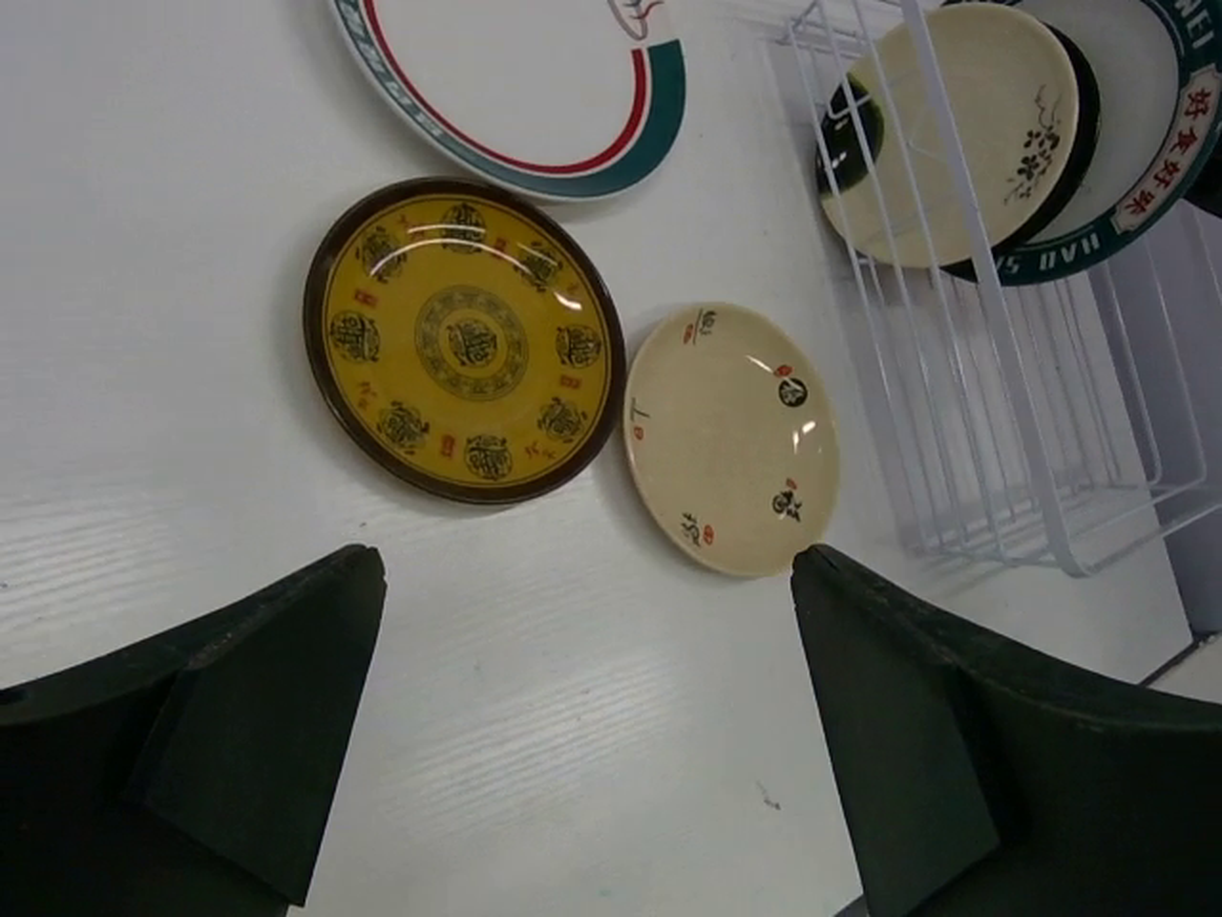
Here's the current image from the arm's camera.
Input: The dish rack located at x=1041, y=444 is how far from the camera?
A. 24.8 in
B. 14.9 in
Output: B
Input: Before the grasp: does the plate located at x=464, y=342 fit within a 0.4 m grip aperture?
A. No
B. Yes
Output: B
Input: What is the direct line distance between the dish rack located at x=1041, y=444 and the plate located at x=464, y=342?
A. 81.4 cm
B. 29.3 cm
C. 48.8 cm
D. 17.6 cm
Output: B
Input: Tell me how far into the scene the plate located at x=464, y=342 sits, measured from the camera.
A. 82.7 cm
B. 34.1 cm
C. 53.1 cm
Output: B
